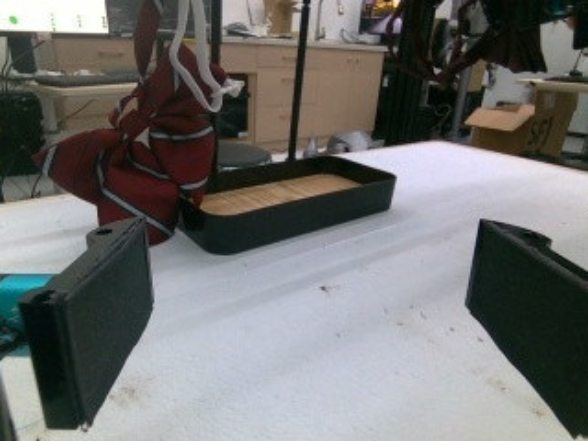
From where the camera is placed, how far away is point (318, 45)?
3.123m

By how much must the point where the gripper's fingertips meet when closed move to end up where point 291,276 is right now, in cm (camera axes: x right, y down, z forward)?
(-0.5, 2.9, 14.8)

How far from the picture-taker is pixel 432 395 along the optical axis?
177 mm

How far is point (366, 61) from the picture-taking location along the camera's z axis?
350.6cm

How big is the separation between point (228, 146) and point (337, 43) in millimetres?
2154

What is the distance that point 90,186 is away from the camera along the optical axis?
26.8 cm

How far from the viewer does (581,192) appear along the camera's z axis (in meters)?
0.473

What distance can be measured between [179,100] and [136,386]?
0.190 meters

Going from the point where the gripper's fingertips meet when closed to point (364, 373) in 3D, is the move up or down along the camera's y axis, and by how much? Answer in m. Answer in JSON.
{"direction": "down", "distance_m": 0.063}

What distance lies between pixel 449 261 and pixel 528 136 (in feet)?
7.265

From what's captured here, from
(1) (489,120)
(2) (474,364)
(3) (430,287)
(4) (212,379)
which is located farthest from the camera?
(1) (489,120)

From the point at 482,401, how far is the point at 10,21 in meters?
1.704

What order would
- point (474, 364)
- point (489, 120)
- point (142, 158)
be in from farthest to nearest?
point (489, 120) > point (142, 158) > point (474, 364)

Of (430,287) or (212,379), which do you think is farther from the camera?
(430,287)

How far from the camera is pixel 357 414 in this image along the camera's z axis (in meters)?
0.165

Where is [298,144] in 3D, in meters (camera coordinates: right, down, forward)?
(0.033, -0.645, 3.386)

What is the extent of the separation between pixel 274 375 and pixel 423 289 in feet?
0.399

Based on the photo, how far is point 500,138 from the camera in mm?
2160

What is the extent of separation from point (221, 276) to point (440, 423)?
14.7 cm

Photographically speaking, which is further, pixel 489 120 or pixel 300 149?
pixel 300 149

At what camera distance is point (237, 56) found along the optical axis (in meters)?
2.732

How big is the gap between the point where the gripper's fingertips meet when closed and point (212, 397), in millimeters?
93

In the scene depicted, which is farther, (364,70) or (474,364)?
(364,70)

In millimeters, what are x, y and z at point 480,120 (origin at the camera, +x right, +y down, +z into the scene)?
(1010, -545, 2224)

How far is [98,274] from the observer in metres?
0.069

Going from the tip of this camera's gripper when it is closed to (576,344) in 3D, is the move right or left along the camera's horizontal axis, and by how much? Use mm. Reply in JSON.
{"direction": "right", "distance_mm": 44}

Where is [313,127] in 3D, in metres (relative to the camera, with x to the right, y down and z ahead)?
(0.158, -0.790, 3.414)
